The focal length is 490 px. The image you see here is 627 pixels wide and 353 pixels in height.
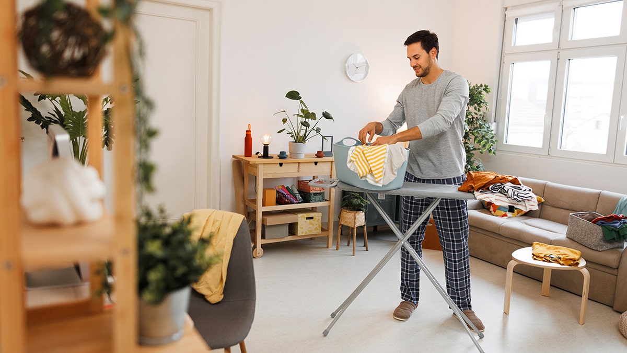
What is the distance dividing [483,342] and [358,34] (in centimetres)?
346

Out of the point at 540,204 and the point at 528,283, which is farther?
the point at 540,204

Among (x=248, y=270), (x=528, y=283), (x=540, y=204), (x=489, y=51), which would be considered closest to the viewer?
(x=248, y=270)

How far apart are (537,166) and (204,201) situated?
11.3 feet

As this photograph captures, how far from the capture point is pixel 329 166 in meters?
4.59

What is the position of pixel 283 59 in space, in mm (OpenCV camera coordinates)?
(-288, -1143, 4785)

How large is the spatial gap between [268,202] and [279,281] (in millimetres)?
851

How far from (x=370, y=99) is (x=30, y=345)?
4.73 m

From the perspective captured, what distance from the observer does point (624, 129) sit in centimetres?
447

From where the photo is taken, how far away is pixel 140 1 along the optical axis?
2.88 ft

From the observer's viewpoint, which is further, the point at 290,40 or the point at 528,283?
the point at 290,40

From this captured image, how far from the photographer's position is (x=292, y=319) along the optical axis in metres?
3.07

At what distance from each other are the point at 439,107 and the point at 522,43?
318cm

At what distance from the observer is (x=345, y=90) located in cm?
521

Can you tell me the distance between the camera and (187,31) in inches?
171

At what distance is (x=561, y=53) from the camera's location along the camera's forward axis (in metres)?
4.94

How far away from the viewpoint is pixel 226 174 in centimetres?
461

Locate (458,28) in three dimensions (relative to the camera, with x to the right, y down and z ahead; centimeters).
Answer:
(176, -179, 594)

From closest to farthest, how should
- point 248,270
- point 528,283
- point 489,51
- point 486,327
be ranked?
1. point 248,270
2. point 486,327
3. point 528,283
4. point 489,51

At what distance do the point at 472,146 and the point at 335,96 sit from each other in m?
1.62

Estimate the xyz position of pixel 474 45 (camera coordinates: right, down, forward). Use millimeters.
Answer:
(1895, -1542, 5758)

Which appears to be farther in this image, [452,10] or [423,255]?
[452,10]

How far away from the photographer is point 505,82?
218 inches
